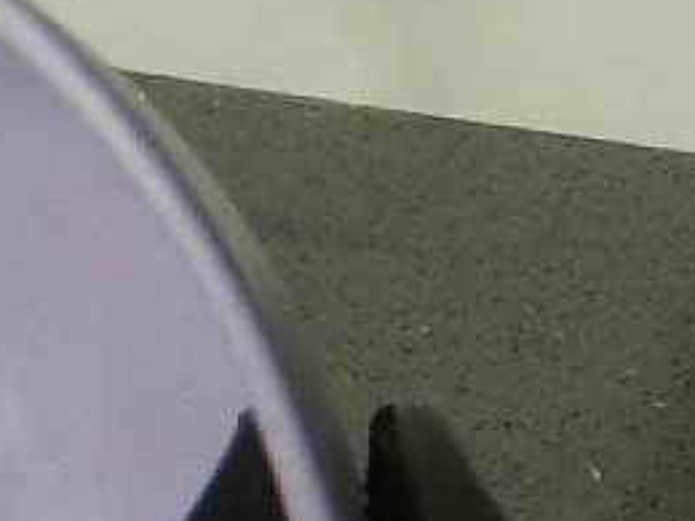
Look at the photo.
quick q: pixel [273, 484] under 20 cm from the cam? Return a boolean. True
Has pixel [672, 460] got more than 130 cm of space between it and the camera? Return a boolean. False
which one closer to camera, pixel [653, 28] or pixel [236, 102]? Pixel [653, 28]
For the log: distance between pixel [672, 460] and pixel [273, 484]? 47.4 cm
